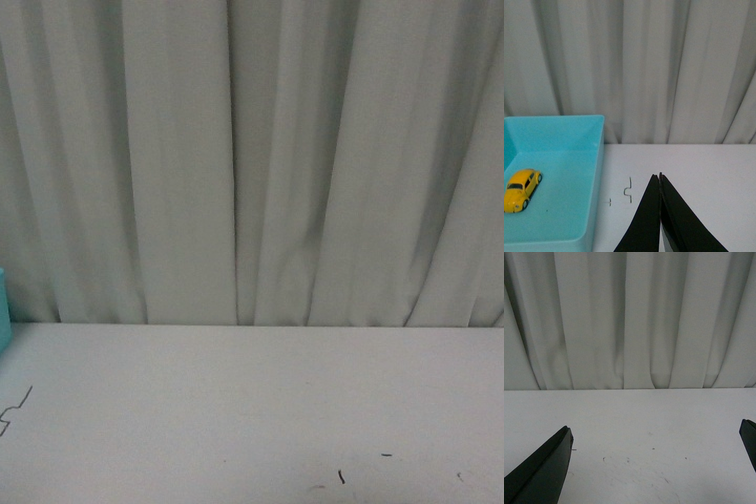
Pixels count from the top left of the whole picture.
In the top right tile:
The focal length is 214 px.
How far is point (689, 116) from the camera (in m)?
0.54
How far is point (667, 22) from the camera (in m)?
0.42
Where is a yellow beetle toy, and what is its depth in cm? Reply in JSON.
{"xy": [519, 190], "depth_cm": 39.7}
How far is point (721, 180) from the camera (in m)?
0.48
